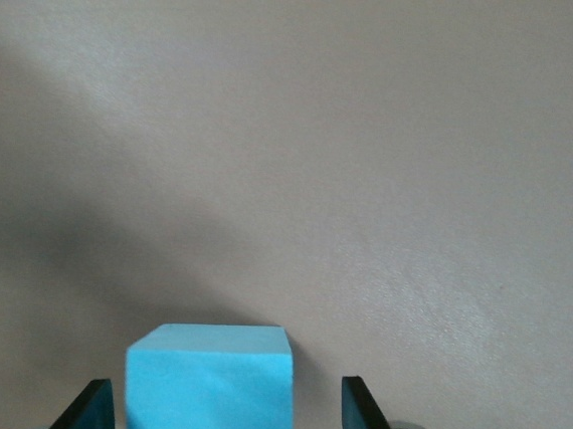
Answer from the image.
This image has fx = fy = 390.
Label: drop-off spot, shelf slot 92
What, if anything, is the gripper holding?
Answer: Apparently nothing; its fingers are open around a block
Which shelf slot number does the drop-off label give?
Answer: Slot 92
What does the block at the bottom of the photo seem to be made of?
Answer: It looks like foam or a similar matte material, though it's hard to be certain.
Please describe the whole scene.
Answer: A light blue block sits at the bottom of the view, between two dark gripper fingers. The rest of the photo is a plain, greyish-beige surface with a soft shadow on the left and a faint shine on the right.
Find: distance between gripper tips and the light blue block at pixel (209, 403). Use mm. Roughly is fine.
Answer: 31 millimetres
